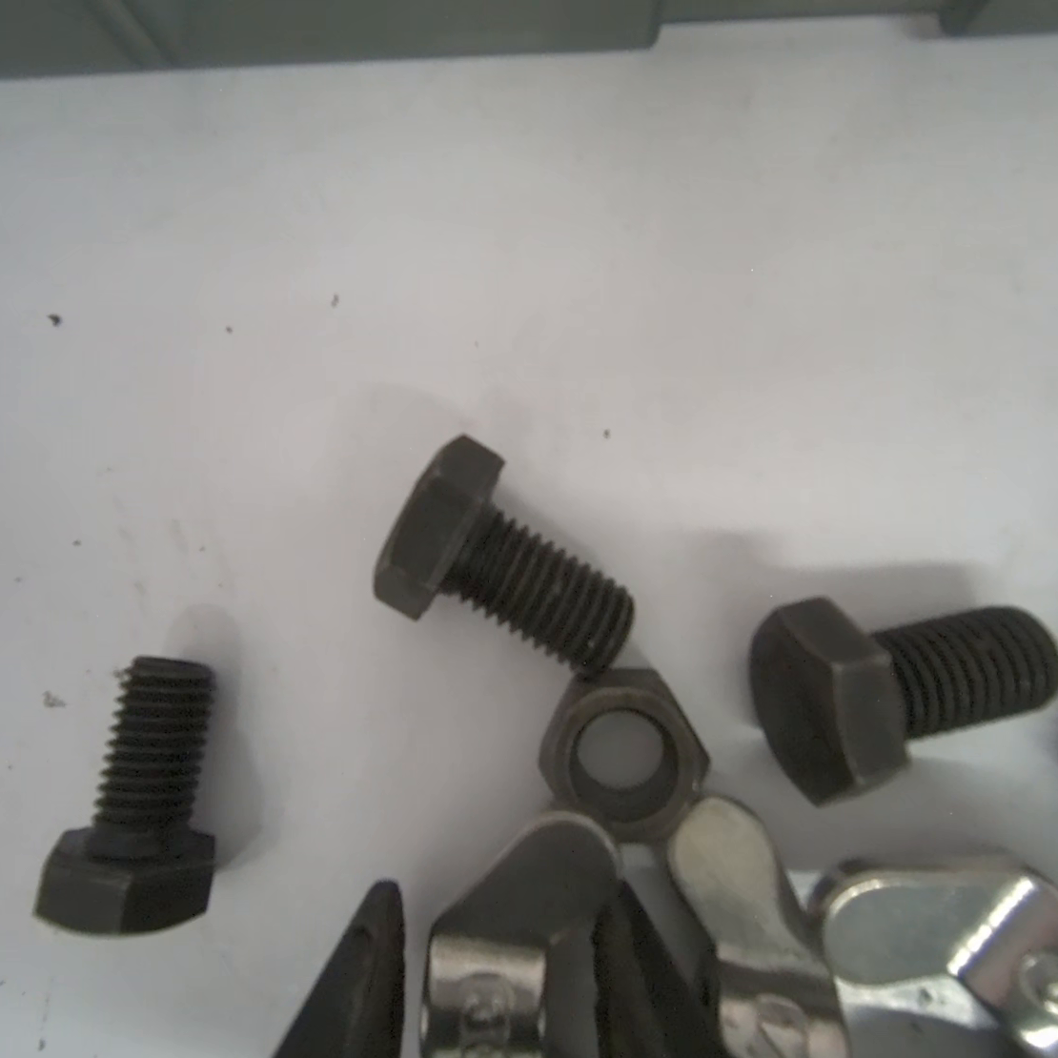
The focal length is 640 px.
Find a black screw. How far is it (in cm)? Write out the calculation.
Pixel: (461, 550)
Edge pixels: (404, 506), (626, 636)
Span in the image = sqrt((626 - 404)^2 + (636 - 506)^2) = 257 px
True span: about 3.3 cm
Depth = focal length * true span / span in the image = 640 * 3.3 / 257 = 8.2 cm
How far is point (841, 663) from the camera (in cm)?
7.4
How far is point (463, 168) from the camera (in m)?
0.100
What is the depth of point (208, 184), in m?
0.105
